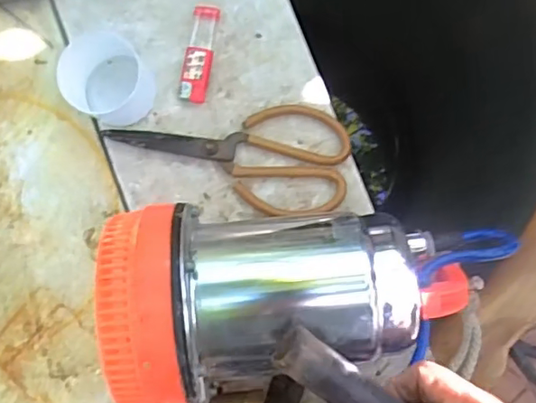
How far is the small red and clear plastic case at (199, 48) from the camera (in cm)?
49.1
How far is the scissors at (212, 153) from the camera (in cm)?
48.0
